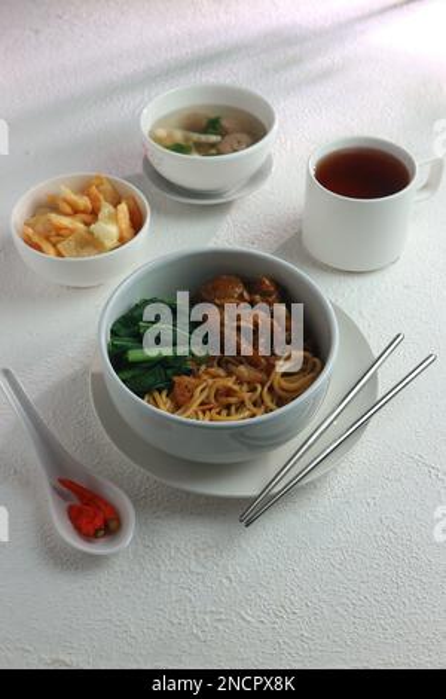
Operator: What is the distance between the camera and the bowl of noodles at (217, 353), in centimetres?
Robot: 102.6 cm
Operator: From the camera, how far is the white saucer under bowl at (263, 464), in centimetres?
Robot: 97.5 cm
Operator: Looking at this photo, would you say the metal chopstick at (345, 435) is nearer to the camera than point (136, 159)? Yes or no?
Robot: yes
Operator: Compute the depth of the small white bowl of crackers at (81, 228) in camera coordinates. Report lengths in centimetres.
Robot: 113.7 cm
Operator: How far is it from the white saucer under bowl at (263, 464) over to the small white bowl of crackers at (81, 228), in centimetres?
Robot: 28.6 cm
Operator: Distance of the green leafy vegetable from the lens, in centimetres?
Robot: 99.3 cm
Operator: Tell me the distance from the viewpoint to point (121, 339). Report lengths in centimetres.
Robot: 100.5 cm
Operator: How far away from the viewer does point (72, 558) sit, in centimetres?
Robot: 94.9 cm
